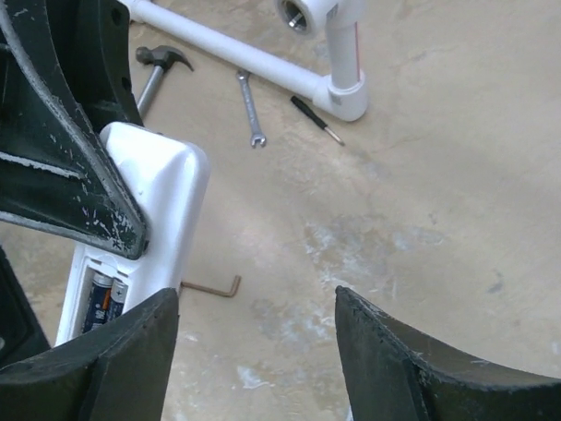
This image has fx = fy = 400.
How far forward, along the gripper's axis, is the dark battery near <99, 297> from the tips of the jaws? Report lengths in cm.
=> About 0.6 centimeters
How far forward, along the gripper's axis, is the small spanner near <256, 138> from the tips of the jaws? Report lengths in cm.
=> About 26.7 centimeters
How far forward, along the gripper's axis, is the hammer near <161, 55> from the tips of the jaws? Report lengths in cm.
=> About 39.8 centimeters
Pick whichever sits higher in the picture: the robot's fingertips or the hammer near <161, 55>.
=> The hammer near <161, 55>
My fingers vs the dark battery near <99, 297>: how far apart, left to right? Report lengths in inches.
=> Left: 2.5 inches
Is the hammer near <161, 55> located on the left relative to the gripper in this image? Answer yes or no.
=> Yes
